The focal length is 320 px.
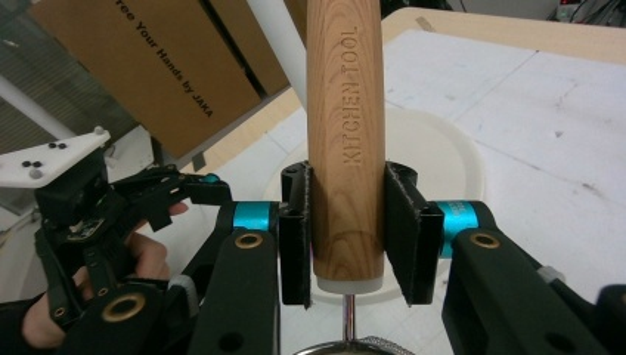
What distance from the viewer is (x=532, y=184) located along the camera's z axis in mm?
237

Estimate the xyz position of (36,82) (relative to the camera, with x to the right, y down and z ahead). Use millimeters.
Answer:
(-1766, -614, 2035)

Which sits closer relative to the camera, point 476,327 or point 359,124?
point 476,327

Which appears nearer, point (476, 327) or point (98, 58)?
point (476, 327)

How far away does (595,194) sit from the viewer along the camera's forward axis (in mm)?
214

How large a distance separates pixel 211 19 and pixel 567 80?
173.2 centimetres

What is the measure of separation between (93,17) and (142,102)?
1.428 feet

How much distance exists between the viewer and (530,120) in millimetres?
273

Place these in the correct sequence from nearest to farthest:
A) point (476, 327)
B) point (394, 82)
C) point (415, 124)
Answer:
point (476, 327) → point (415, 124) → point (394, 82)

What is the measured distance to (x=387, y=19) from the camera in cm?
54.7

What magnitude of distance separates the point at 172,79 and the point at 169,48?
0.161m

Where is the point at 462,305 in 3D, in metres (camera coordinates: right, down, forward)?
(0.032, 0.027, 0.067)

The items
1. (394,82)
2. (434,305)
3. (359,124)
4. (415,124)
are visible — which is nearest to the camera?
(359,124)

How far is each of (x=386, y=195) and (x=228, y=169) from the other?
35.5 centimetres

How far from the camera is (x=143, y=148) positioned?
2.112m

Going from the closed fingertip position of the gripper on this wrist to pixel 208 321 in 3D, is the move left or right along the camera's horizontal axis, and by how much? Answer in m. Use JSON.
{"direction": "left", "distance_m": 0.024}

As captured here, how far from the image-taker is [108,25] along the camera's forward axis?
1.455 metres

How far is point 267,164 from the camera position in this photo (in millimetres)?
391

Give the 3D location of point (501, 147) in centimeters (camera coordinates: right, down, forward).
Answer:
(15.9, -2.6, 26.9)

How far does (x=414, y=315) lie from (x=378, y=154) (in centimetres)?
16.3

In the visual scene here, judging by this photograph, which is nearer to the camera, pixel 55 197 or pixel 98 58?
pixel 55 197

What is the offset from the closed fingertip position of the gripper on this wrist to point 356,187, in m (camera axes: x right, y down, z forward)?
(0.003, -0.006, -0.025)

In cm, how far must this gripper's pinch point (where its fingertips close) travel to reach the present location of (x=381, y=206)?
2.5

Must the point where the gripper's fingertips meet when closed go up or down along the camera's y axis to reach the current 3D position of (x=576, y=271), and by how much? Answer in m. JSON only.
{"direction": "down", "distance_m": 0.048}

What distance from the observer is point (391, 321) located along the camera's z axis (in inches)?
8.42

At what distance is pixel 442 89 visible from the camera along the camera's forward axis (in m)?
0.347

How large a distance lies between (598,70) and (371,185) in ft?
1.036
